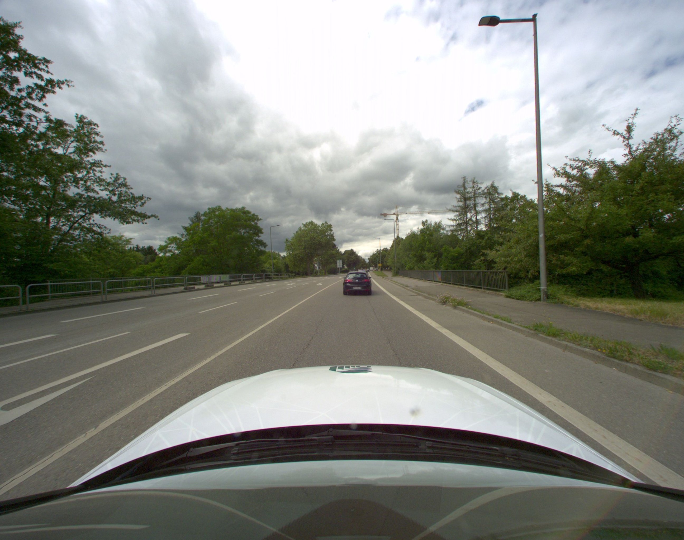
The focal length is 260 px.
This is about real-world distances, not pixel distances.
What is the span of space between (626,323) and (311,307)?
364 inches

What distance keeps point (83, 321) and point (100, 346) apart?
4.26 m

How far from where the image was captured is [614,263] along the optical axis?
448 inches

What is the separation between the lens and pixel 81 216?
2054cm

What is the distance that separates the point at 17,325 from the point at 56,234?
45.1 feet

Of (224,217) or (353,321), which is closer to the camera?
(353,321)

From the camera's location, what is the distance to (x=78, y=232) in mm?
20702

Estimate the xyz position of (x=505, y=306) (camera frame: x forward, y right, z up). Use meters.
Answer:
(8.74, 5.42, -1.28)

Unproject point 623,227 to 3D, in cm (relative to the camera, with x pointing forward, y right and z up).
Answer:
(955, 1034, 149)

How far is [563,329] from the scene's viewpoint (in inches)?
209

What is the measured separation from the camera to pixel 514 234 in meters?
14.0

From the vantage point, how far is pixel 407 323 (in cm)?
713

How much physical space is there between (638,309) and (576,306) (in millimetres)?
1370

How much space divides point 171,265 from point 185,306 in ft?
97.0

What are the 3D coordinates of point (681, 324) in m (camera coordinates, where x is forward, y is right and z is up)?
(5.69, 7.45, -1.22)

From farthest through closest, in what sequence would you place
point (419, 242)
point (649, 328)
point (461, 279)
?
point (419, 242) → point (461, 279) → point (649, 328)

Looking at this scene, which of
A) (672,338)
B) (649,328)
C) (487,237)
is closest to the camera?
(672,338)

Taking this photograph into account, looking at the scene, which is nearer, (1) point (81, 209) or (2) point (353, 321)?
(2) point (353, 321)

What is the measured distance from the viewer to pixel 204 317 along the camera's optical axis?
869 cm

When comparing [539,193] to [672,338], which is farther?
[539,193]

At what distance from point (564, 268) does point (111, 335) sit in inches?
578

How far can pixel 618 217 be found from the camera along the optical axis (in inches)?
340

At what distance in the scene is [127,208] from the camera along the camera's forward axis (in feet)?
72.5
